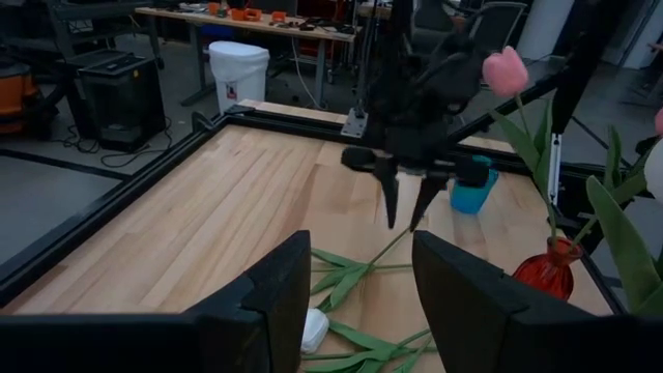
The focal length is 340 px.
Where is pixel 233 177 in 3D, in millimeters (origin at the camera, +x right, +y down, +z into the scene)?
(-187, -22, 626)

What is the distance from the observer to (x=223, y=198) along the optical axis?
22.46 inches

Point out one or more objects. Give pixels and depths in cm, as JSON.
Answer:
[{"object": "green stem", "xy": [362, 263], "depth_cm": 47.0}]

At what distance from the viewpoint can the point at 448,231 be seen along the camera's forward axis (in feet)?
1.826

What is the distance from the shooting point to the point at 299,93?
3.456 m

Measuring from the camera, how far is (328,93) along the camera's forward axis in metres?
3.465

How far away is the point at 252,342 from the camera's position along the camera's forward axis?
0.052m

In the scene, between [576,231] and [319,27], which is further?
[319,27]

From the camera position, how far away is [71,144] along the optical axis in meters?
2.283

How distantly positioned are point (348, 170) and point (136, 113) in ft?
6.938

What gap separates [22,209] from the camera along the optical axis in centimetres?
171.9

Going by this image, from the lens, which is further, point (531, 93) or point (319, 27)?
point (319, 27)

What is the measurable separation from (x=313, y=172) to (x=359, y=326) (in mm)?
351

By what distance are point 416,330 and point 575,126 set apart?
403.3 cm

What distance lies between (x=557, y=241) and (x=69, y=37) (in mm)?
3917

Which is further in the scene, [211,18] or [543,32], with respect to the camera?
[543,32]

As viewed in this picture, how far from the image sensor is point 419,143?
1.275 ft

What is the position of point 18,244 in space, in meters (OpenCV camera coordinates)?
(-1.452, 0.250, 1.530)
